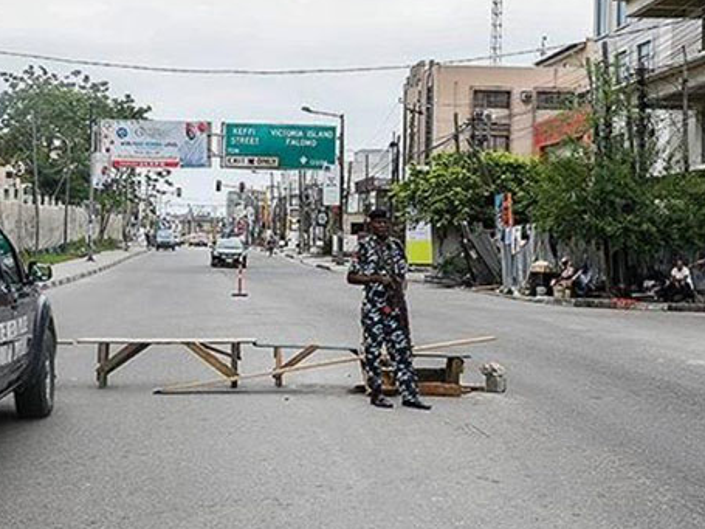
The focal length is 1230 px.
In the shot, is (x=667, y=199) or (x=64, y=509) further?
(x=667, y=199)

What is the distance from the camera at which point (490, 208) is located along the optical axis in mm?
41042

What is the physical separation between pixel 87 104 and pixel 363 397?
64486mm

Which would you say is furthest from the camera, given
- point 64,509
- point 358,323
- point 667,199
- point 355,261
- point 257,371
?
point 667,199

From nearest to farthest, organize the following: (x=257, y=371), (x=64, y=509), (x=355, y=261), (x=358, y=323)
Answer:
1. (x=64, y=509)
2. (x=355, y=261)
3. (x=257, y=371)
4. (x=358, y=323)

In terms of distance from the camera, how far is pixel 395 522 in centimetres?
694

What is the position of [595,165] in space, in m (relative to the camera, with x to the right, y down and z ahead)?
(6.13, -2.51, 31.43)

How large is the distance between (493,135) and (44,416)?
212 feet

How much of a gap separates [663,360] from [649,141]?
1760 cm

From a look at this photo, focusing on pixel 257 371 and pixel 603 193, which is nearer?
pixel 257 371

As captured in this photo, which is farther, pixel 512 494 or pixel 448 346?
pixel 448 346

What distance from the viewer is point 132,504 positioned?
7.23 meters

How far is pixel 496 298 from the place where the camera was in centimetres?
3391

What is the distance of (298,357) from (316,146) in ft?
146

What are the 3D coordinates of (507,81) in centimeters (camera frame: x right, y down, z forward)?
(951, -1126, 7617)

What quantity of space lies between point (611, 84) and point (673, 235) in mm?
4491

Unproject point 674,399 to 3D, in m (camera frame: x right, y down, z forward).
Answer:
(3.23, 1.35, 12.56)

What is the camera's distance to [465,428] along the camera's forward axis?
33.6 ft

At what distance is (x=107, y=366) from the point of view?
12.4 m

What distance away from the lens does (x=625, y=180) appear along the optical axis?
30891mm

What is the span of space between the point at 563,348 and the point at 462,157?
25321mm

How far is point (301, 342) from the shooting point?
17559mm

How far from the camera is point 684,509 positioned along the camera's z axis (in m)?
7.47
